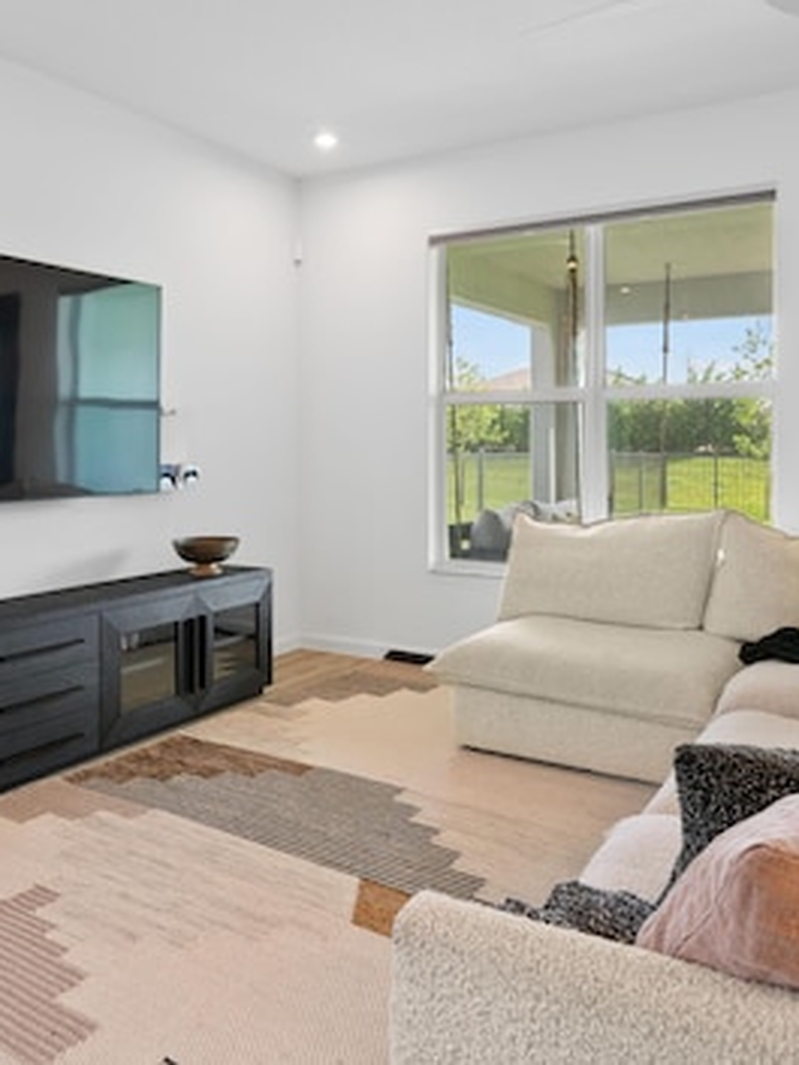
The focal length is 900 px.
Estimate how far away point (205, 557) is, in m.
3.959
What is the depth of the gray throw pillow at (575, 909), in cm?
106.3
